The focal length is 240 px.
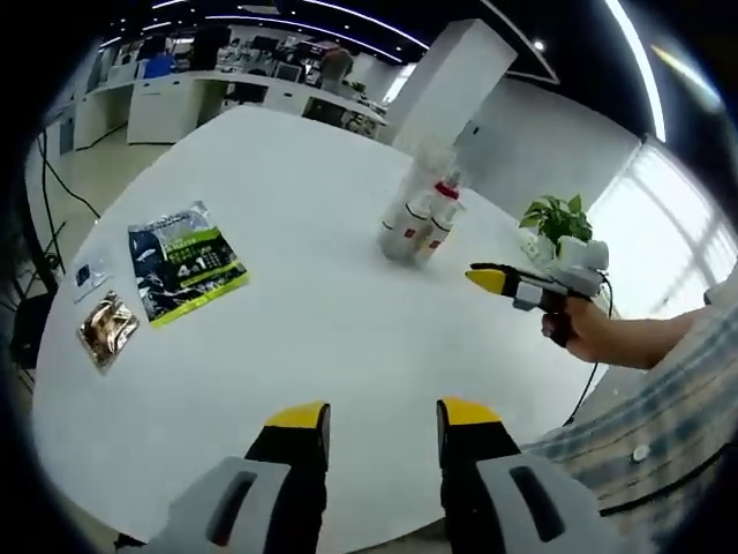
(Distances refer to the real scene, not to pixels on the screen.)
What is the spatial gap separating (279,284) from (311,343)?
0.074 m

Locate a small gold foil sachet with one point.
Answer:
(106,330)

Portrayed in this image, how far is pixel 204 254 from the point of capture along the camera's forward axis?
8.28 inches

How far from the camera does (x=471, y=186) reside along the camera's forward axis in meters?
2.913

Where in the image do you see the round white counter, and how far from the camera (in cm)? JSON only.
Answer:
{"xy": [311, 312], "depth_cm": 24.0}

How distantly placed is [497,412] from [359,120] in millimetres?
4751

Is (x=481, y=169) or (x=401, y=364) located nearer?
(x=401, y=364)

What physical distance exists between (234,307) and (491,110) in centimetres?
389.2

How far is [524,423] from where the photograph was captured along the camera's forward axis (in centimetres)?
27.3

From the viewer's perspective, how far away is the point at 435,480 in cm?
17.4

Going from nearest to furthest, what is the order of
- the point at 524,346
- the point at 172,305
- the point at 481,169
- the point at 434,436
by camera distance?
1. the point at 172,305
2. the point at 434,436
3. the point at 524,346
4. the point at 481,169

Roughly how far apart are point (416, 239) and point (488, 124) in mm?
3505

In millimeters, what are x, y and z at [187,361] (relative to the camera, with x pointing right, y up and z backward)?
(-155, -56, -145)

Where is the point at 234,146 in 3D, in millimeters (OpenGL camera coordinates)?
(-317, 319, -390)

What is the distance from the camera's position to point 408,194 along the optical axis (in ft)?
1.042

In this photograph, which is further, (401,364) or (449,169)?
(449,169)

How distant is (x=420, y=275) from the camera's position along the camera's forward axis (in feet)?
1.242

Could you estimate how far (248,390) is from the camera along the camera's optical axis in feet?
0.525

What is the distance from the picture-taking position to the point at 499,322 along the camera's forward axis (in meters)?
0.410
